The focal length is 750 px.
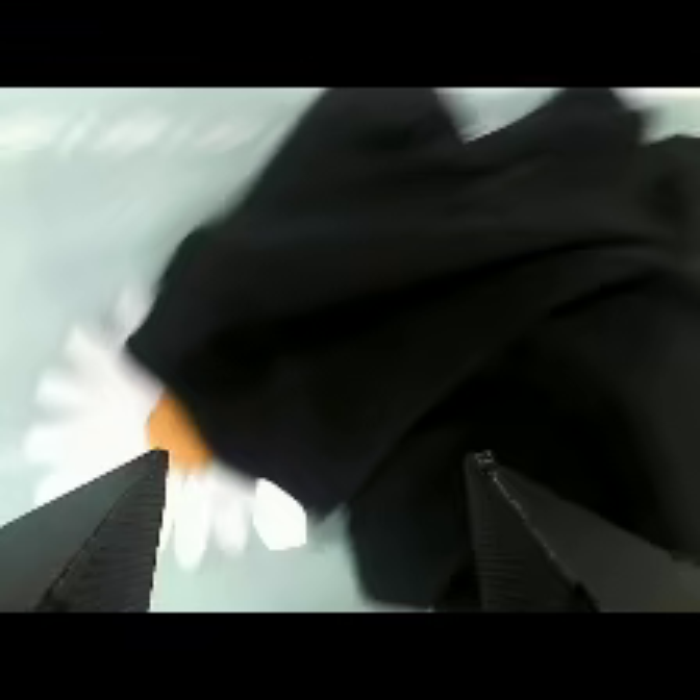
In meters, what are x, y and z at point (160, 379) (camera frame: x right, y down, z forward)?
(-0.060, 0.006, 0.275)

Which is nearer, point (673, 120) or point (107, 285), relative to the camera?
point (107, 285)

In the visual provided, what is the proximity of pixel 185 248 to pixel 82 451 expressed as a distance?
3.20 inches

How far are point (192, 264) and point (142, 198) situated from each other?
2.9cm

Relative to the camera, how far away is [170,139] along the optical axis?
0.255 m

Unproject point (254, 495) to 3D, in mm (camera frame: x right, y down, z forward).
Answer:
(-29, 55, 308)

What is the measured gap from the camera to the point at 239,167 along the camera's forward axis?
0.881ft

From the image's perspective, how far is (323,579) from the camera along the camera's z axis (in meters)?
0.338

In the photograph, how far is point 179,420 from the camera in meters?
0.282

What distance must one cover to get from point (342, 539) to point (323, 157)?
16.5 centimetres

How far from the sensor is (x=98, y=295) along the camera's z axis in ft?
0.841

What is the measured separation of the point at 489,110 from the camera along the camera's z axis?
31.2 cm

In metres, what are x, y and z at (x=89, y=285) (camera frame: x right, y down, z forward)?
(-0.080, -0.026, 0.254)

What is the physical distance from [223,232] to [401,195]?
0.073m

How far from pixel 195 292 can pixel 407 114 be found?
0.355ft

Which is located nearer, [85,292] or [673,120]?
[85,292]

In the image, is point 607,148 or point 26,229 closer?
point 26,229

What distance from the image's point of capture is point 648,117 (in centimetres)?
34.7

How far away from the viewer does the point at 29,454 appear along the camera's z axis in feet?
0.851

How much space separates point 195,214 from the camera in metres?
0.265
